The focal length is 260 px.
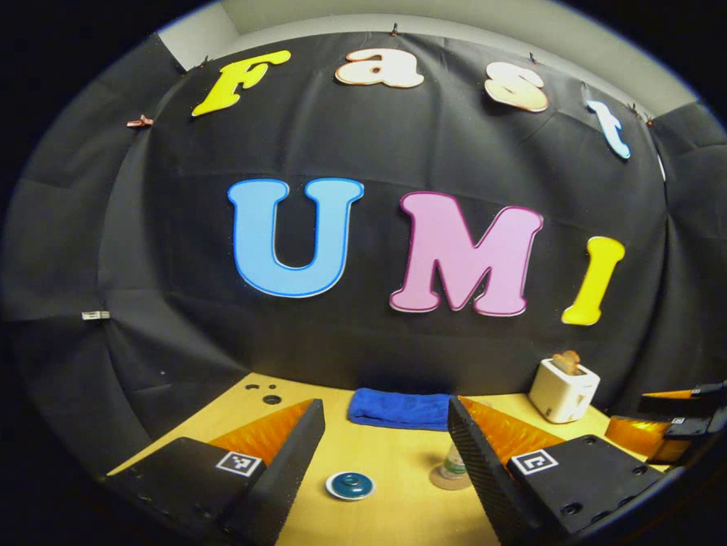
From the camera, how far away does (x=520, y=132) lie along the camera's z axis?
0.50 m

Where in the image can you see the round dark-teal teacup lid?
(351, 485)

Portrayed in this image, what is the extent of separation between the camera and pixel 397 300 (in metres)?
0.63

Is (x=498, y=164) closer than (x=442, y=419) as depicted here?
Yes

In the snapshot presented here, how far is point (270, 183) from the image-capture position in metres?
0.59

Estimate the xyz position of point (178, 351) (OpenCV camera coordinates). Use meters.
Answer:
(-0.631, 0.286, 0.686)

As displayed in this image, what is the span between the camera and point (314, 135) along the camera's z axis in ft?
1.85

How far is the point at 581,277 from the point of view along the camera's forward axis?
0.55 meters

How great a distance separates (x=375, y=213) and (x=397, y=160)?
0.16 metres

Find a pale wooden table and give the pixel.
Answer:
(395,514)

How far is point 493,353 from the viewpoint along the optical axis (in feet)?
2.11

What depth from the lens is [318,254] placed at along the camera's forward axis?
616 millimetres

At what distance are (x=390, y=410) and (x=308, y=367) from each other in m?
0.28

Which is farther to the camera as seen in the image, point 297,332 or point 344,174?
point 297,332

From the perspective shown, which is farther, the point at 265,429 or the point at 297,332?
the point at 297,332

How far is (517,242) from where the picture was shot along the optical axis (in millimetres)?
559

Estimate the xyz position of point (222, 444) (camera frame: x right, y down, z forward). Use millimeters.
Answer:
(-59, 76, 72)

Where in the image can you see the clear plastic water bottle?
[455,464]

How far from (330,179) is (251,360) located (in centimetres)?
66.7

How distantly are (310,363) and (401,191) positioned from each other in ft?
1.95
